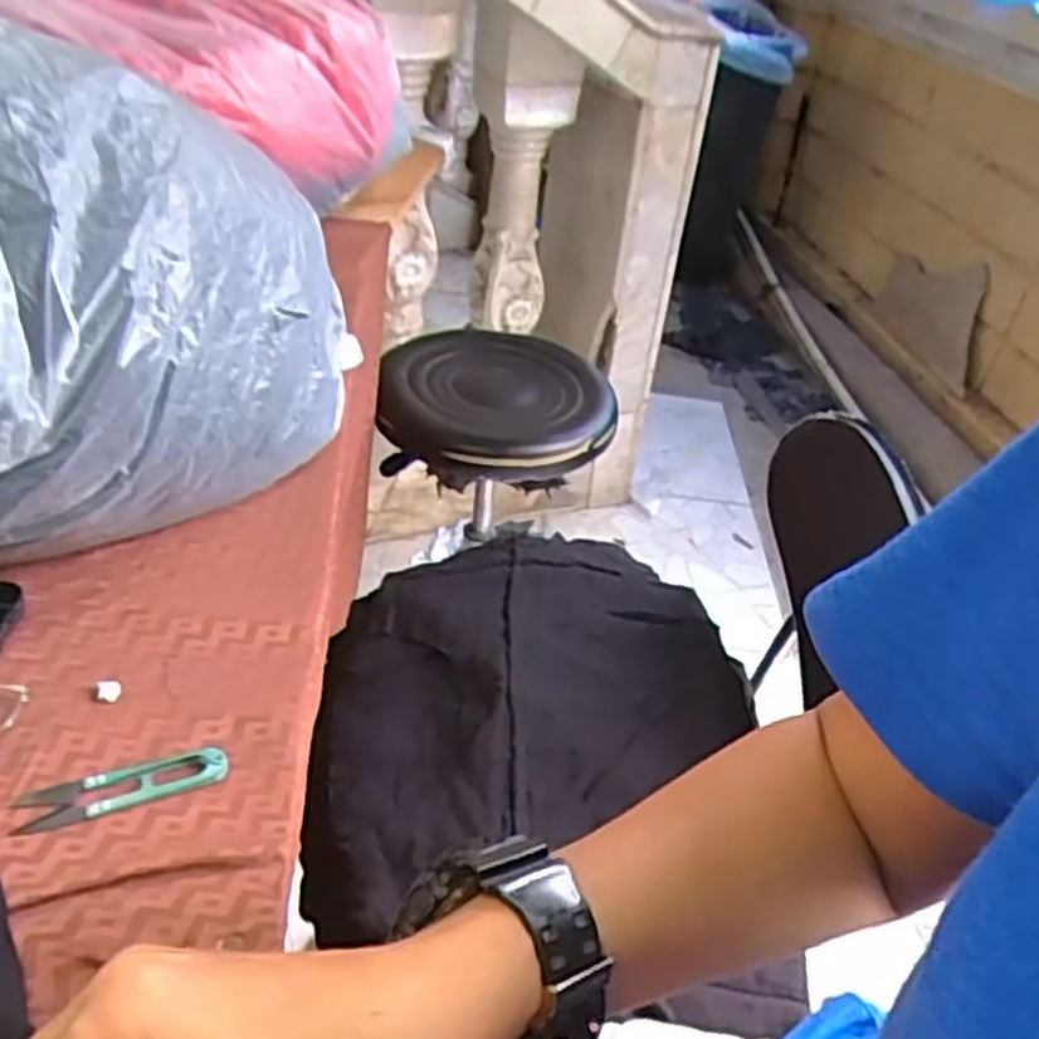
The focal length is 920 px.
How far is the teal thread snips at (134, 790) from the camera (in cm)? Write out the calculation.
Edges: (12, 830), (229, 773)
True size ~ 11.4 cm
Size in pixels = sqrt((229 - 12)**2 + (830 - 773)**2) = 224 px
Depth = focal length * true size / size in pixels = 920 * 11.4 / 224 = 46.8 cm
